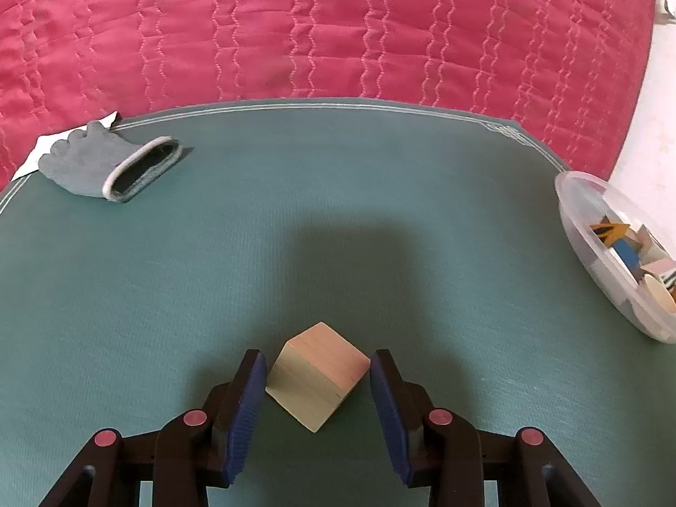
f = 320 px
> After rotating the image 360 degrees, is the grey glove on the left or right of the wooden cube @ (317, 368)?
left
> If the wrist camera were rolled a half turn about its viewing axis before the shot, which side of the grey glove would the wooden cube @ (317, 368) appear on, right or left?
left
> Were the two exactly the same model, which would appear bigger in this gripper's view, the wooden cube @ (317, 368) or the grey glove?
the wooden cube
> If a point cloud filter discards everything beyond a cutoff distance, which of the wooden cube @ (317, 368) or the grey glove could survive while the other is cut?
the wooden cube
